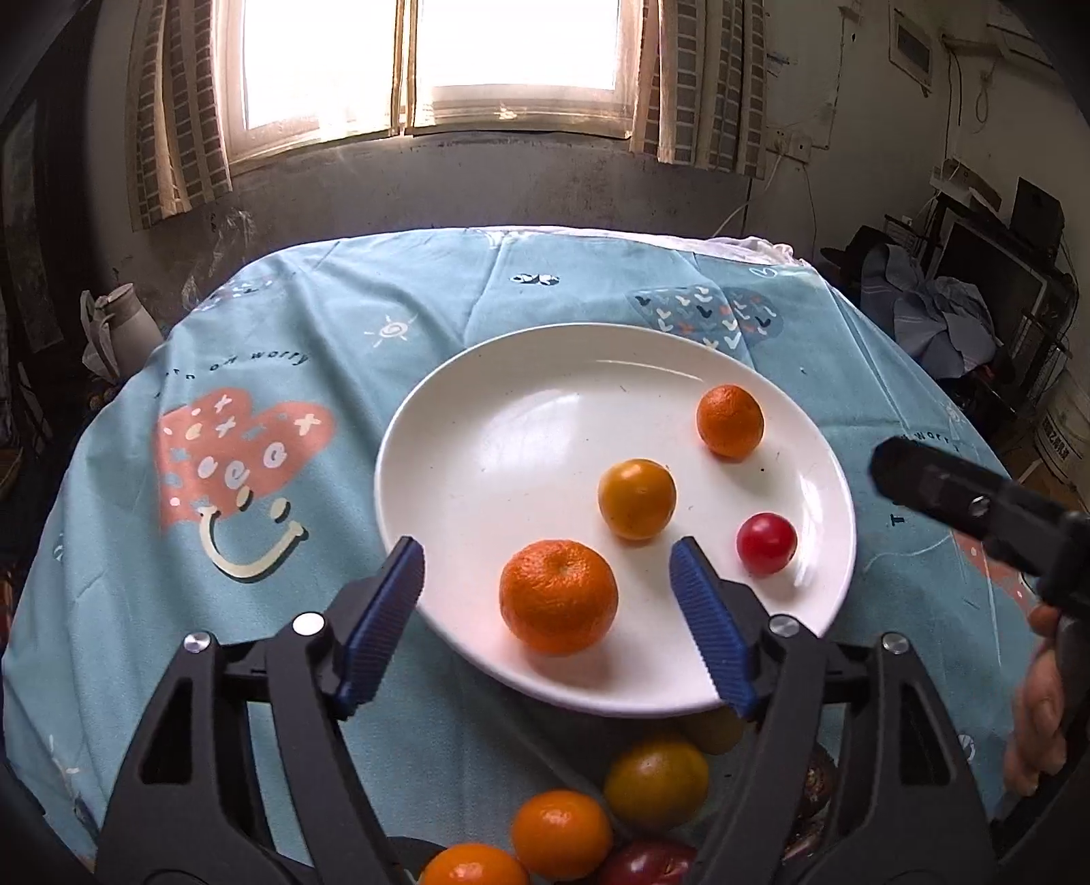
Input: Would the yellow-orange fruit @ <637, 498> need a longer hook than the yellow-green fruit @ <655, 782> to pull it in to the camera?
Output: yes
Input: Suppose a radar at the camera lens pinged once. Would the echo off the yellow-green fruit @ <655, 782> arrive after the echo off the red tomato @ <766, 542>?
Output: no
